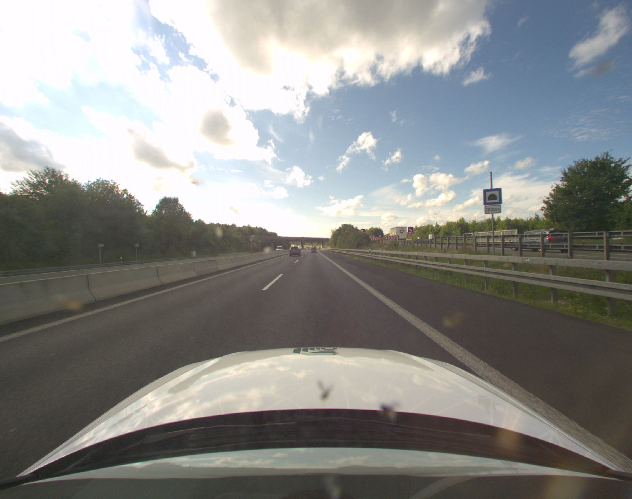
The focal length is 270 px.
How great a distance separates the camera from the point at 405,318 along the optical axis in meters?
5.73

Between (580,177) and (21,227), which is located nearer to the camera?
(21,227)

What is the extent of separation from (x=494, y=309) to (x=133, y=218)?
3900cm

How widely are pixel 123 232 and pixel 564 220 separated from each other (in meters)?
56.0

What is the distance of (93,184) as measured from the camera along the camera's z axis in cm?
3130

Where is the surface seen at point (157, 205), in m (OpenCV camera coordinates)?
(-30.55, -8.47, 51.28)

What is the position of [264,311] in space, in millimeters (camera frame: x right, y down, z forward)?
(-1233, 1458, 6448)

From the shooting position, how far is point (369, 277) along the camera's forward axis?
13.4 metres

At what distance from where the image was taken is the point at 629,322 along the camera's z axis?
521 cm

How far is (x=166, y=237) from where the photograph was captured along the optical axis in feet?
165

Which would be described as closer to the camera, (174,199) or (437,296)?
(437,296)

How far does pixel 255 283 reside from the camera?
1182 cm

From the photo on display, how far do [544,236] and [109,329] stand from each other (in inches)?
620

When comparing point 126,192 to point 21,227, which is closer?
point 21,227

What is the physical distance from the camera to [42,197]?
31096 mm

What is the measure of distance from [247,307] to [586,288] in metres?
7.79

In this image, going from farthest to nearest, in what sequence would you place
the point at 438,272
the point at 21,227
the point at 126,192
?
the point at 126,192
the point at 21,227
the point at 438,272

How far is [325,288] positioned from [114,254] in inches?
1480

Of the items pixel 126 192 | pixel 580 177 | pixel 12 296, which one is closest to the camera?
pixel 12 296

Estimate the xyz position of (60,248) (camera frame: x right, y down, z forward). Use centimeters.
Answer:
(-2645, -14, 2745)

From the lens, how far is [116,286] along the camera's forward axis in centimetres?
886

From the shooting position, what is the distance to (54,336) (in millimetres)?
4727

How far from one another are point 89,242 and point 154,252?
15.9 meters
